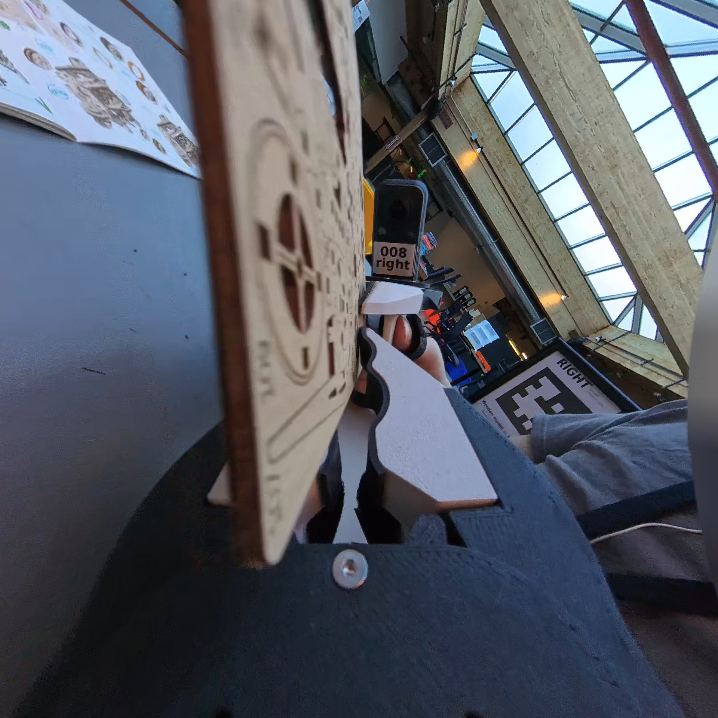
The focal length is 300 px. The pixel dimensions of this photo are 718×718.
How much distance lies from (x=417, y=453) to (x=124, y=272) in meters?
0.158

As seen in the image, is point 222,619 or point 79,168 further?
point 79,168

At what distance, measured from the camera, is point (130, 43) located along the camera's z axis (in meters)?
0.283

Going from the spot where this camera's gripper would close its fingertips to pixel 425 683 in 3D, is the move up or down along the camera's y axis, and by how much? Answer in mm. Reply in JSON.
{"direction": "down", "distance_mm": 56}

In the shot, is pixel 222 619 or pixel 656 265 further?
pixel 656 265

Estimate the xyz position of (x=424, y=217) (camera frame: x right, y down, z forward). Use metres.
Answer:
(0.056, -0.121, 0.258)

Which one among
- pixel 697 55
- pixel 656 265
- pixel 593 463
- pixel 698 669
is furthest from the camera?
pixel 697 55

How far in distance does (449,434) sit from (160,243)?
0.190 meters

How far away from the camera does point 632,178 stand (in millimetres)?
3378

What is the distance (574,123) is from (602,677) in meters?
4.924

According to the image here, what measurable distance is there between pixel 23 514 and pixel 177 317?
0.099 meters

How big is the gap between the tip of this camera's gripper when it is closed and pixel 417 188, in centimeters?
16.3

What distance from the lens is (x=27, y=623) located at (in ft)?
0.231

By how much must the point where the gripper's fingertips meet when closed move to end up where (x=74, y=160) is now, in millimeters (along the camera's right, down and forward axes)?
(-146, -88, 2)

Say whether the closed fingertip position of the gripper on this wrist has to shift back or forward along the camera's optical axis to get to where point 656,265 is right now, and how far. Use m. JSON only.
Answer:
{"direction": "forward", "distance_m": 3.350}

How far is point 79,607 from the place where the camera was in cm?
7.8

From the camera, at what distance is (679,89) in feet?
9.969

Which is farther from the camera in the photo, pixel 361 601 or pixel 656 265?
pixel 656 265

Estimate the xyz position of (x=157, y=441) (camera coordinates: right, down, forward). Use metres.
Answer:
(-0.077, 0.032, 0.116)

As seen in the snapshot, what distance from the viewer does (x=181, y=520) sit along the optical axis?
0.200 feet

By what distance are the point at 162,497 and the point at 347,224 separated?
0.298 feet

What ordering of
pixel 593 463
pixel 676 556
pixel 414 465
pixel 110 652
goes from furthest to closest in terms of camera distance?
pixel 593 463 > pixel 676 556 > pixel 414 465 > pixel 110 652

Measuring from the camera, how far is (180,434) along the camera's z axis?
12.5 centimetres

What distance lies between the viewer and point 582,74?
328.2 cm

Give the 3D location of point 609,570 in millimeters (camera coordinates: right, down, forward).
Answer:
(176, 148, 212)

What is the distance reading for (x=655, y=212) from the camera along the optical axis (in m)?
3.395
